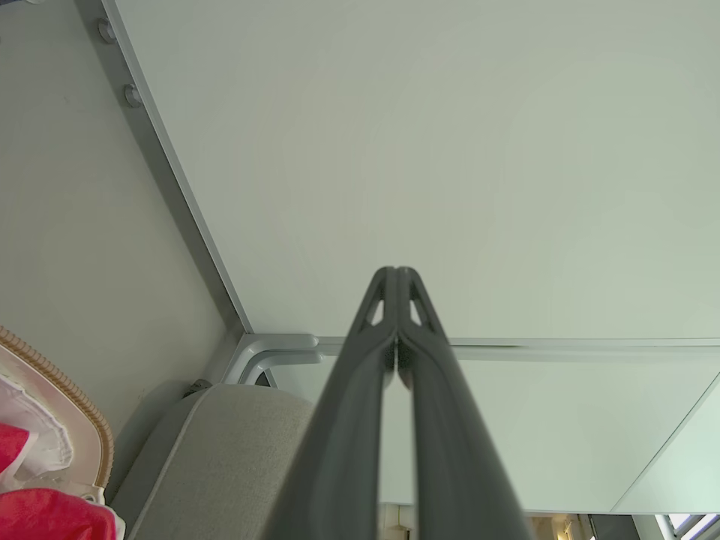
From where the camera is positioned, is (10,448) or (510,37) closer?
(10,448)

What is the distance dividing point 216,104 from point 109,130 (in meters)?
0.204

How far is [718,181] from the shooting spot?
0.541 metres

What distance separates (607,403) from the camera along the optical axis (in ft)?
2.772

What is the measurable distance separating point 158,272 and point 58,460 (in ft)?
1.325

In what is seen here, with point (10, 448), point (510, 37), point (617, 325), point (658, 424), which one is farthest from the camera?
point (658, 424)

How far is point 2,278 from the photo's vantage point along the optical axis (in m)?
0.475

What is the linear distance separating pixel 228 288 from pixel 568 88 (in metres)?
0.758

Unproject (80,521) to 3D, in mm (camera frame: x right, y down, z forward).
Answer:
(-320, 287, 406)

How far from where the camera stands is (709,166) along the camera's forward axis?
533 millimetres

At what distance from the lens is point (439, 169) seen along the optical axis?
0.630 metres

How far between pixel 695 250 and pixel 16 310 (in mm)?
1074

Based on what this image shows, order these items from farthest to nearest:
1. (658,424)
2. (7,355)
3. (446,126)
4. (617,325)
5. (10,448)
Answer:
(658,424), (617,325), (446,126), (10,448), (7,355)

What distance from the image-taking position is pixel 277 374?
3.166ft

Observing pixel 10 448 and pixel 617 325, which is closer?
pixel 10 448

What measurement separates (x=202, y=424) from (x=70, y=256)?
0.368 metres

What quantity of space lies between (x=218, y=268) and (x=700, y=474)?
1.460 metres

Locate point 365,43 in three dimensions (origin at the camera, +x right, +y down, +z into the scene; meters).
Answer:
(0.009, -0.339, 0.552)

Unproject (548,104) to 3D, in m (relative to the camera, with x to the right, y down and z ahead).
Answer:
(0.286, -0.252, 0.540)

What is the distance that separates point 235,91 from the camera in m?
0.619

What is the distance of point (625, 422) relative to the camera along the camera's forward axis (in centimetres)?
87.1

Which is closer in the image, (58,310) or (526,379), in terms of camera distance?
(58,310)

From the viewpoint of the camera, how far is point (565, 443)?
949 millimetres
